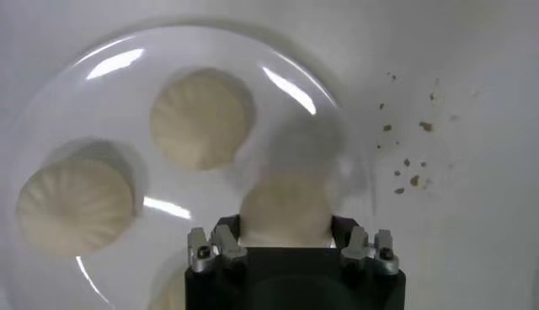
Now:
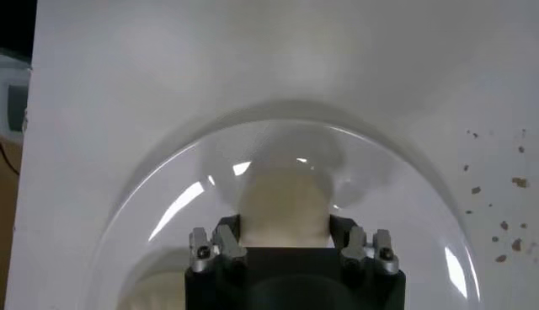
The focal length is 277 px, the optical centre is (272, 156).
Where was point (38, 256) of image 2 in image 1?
out of view
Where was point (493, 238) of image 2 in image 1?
[396, 173]
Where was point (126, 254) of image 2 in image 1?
[51, 138]
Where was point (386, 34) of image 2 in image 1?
out of view
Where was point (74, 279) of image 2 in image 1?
out of view
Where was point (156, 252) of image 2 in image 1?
[81, 142]
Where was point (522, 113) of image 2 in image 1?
[437, 65]
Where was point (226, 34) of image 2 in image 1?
out of view
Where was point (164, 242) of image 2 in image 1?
[90, 133]
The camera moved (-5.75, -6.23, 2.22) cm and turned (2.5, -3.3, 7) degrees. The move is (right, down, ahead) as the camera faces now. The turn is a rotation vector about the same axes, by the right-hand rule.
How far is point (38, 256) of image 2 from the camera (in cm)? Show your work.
Same point in image 1: out of view, so can't triangulate
Depth by eye ≈ 23.9 cm
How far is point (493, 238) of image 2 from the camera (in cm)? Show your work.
Same point in image 1: (396, 173)
Lens distortion: small
Without the rotation = (396, 173) rotated by (-2.5, 3.3, -7) degrees = (418, 169)
Shift in x = 418 − 493 = -75 px
Pixels from centre = 418 − 272 = 146 px
Depth = (focal length × move right − pixels from centre × move ahead) ÷ shift = (277 × (-5.75) − 146 × 2.22) ÷ (-75) = (-1592.75 − 324.12) ÷ (-75) = -1916.87 ÷ (-75) = 25.6 cm
